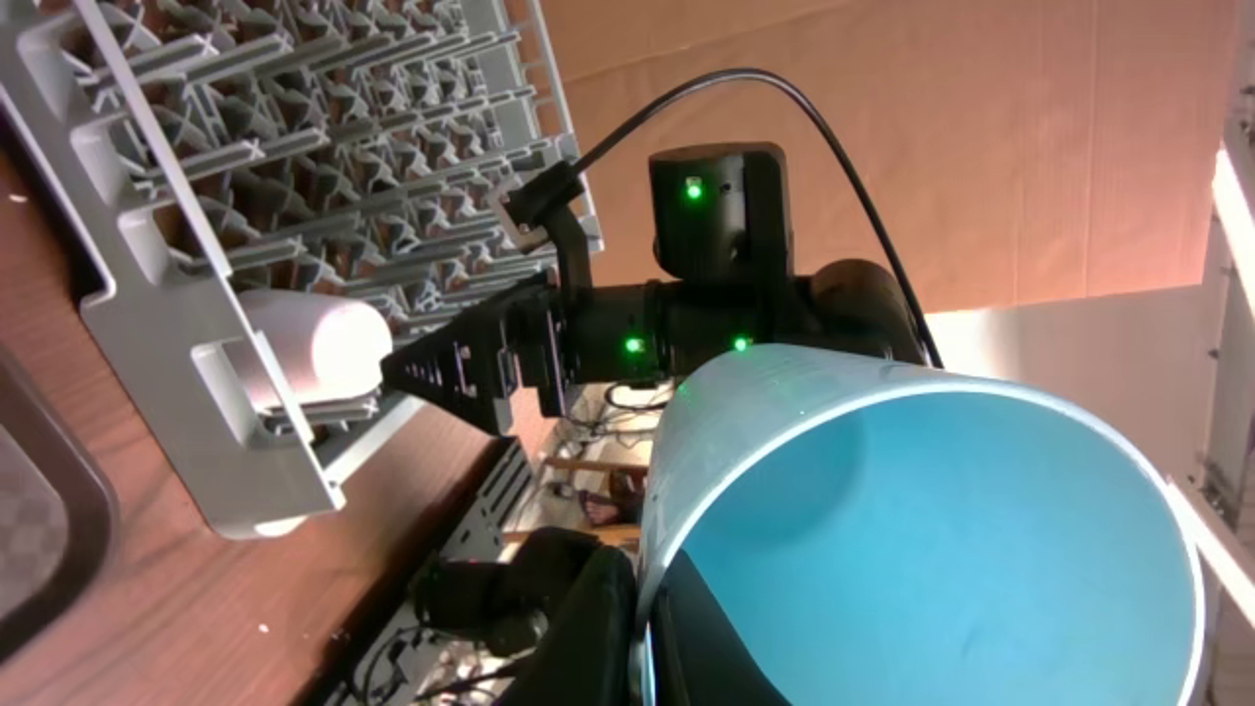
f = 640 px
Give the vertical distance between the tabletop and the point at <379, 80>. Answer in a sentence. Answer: Its height is 2.0 centimeters.
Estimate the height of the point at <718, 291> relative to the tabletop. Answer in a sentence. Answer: Its height is 31.4 centimeters.
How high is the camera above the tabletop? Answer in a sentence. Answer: It's 38.2 centimeters up.
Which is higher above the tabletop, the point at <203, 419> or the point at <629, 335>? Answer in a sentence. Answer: It's the point at <629, 335>.
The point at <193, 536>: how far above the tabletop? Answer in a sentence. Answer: Its height is 0.0 centimeters.
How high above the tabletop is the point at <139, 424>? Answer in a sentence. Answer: Its height is 0.0 centimeters.
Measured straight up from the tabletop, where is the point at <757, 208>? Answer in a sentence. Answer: Its height is 34.1 centimeters.
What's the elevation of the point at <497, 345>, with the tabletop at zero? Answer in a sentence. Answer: Its height is 21.3 centimeters.
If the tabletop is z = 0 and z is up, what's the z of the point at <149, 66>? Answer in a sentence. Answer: It's 5.2 centimeters up.
